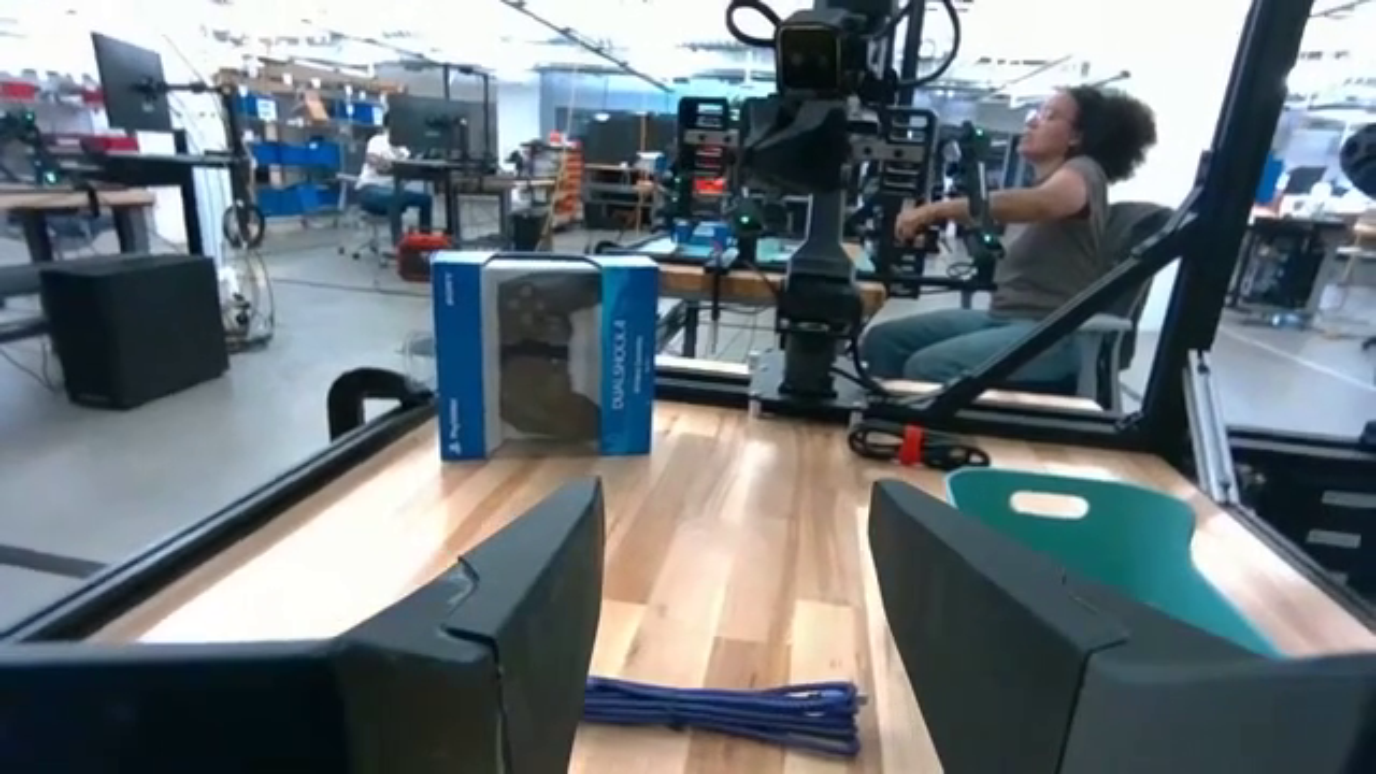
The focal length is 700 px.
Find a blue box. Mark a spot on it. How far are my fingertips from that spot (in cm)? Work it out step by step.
Where the fingertips would meet: at (757, 513), depth ≈ 11.0 cm
Blue box: at (547, 314), depth ≈ 57.4 cm
Ahead = object depth − fingertip depth = 57.4 − 11.0 = 46.4 cm
Right of the fingertips ≈ -13.0 cm
Down from the fingertips ≈ -8.3 cm
Straight-line distance = √(ahead² + right² + down²) = √(46.4² + (-13.0)² + (-8.3)²) = 48.9 cm
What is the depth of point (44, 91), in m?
3.172
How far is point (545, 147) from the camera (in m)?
4.691
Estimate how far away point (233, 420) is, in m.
2.480
